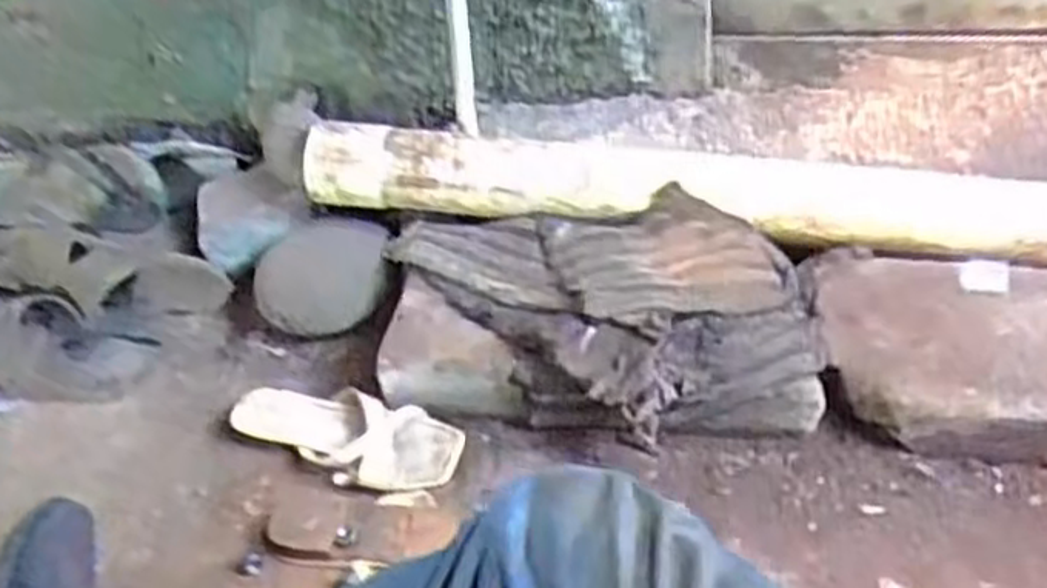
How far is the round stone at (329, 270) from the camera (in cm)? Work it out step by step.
Endpoints: (253, 277), (387, 277)
Real span ≈ 15.4 cm
Apparent span = 387 − 253 = 134 px
Focal length ≈ 1040 px
Distance from the camera = focal length × real span / apparent span = 1040 × 15.4 / 134 = 119.5 cm
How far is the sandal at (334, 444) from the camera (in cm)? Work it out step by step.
Endpoints: (234, 404), (457, 468)
Real span ≈ 22.7 cm
Apparent span = √((457 − 234)² + (468 − 404)²) = 232 px
Distance from the camera = focal length × real span / apparent span = 1040 × 22.7 / 232 = 101.8 cm
